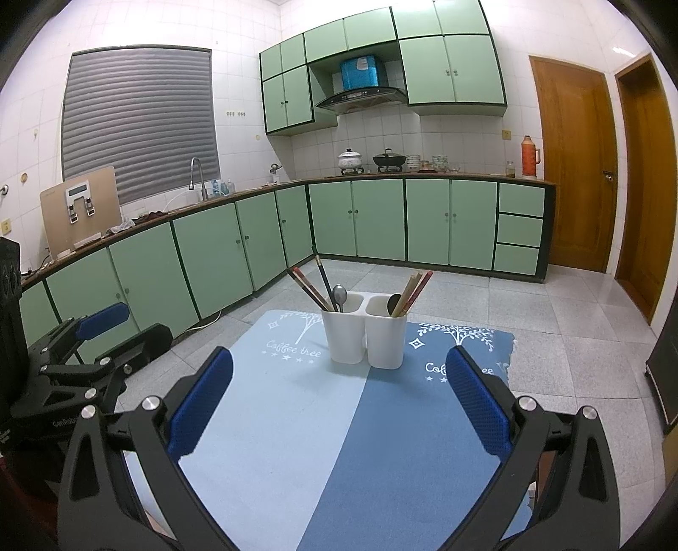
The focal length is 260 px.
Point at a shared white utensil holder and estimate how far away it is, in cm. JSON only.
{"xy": [363, 320], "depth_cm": 42.5}
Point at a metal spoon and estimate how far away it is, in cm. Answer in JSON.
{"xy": [340, 293], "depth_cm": 48.7}
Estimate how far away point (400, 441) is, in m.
0.31
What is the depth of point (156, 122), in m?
1.39
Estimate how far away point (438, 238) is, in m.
1.92
